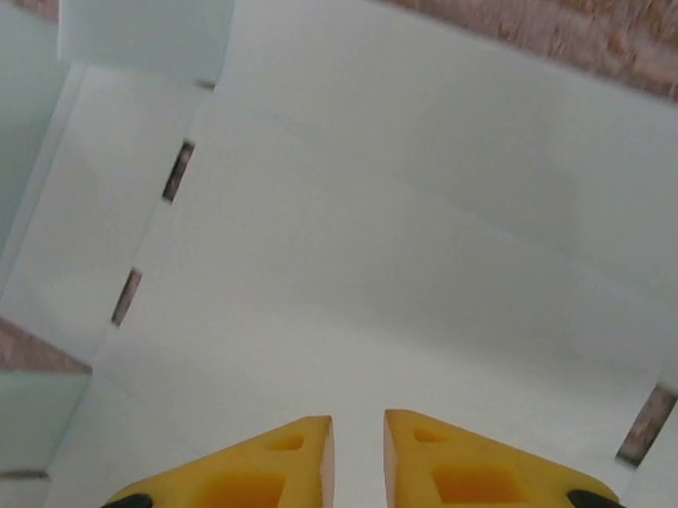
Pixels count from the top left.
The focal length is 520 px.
1. quick q: pixel <599, 374> under 10 inches from the cam? (Y/N)
Y
2. quick q: pixel <568, 425> under 2.3 inches from the cam? (Y/N)
N
3. quick q: pixel <561, 13> under 4 inches from the cam? (Y/N)
N
4. quick q: pixel <309, 117> under 2.6 inches from the cam? (Y/N)
N
5. quick q: pixel <68, 337> under 5 inches from the cam? (Y/N)
N
6. quick q: pixel <540, 199> under 8 inches from the cam? (Y/N)
Y
